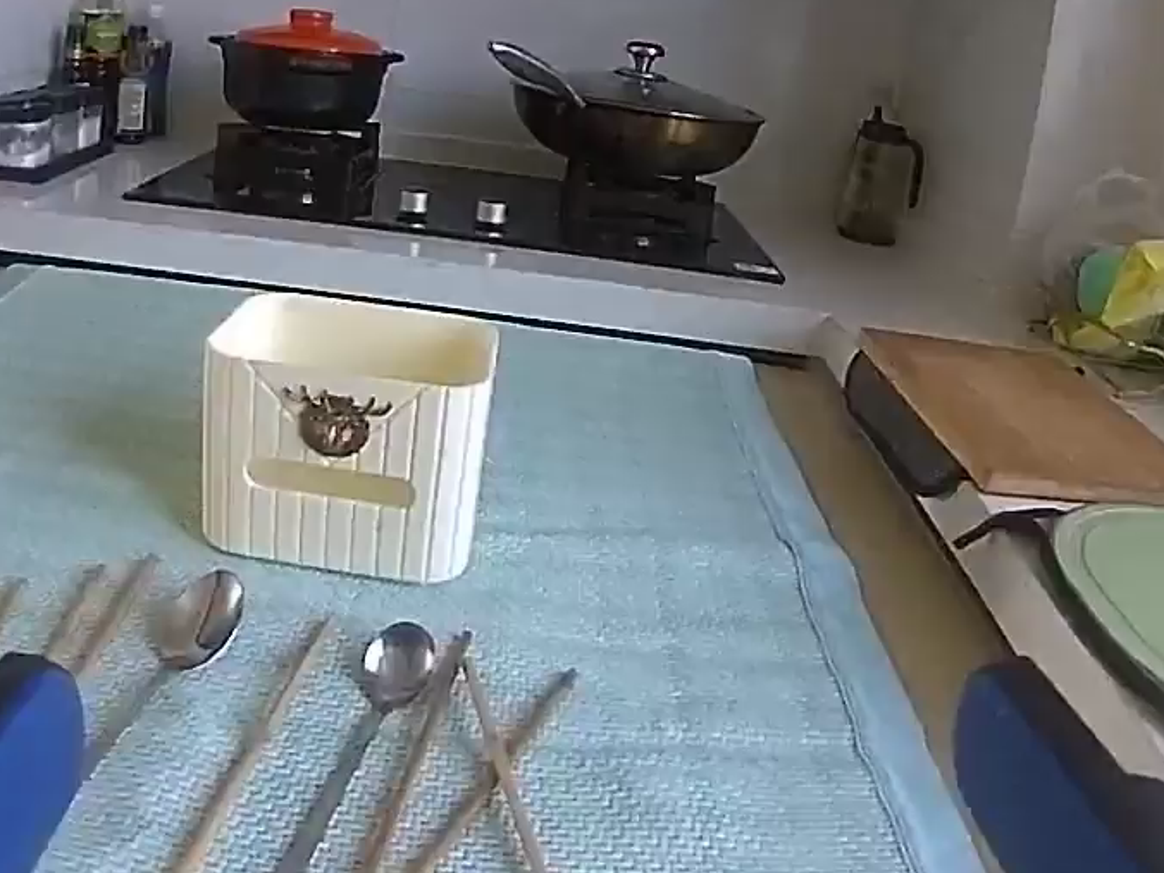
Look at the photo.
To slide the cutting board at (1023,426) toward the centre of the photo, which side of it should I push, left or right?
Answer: Right
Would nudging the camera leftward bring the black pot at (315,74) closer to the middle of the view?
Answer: Yes
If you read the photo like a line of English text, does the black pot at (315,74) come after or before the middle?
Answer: Before
